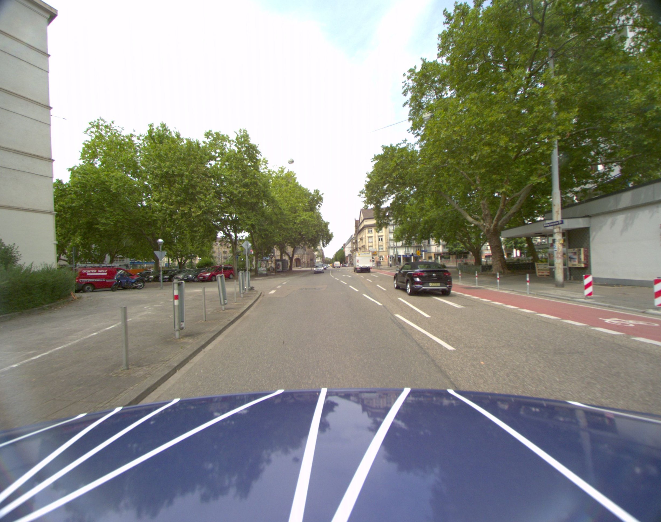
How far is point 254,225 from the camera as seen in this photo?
29530 millimetres

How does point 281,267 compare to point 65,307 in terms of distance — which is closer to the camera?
point 65,307

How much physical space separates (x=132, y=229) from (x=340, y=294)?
136 ft

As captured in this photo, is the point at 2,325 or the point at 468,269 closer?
the point at 2,325

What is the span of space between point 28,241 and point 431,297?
2055cm

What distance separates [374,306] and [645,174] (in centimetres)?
1953

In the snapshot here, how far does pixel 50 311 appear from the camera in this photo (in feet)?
28.3

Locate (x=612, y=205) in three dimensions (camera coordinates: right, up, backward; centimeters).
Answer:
(1334, 264, -1207)

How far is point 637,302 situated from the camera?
818 centimetres

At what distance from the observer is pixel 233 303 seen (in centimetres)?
941

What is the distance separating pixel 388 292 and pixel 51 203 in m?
19.3

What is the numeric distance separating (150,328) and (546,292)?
14841 millimetres

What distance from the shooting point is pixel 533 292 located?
11.1m

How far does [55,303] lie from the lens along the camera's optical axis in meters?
9.24

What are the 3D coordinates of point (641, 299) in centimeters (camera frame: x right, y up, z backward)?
(1048, -130, -856)

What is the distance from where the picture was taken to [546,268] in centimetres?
1679

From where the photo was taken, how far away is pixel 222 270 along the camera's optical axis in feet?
86.5

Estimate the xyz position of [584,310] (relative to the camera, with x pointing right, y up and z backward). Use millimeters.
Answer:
(7562, -1469, -7512)

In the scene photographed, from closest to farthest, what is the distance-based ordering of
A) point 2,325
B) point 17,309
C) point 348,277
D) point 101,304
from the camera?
point 2,325, point 17,309, point 101,304, point 348,277

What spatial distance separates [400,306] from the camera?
808cm

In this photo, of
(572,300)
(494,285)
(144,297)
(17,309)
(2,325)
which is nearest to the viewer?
(2,325)

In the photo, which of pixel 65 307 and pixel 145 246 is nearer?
pixel 65 307

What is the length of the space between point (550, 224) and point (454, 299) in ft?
24.0
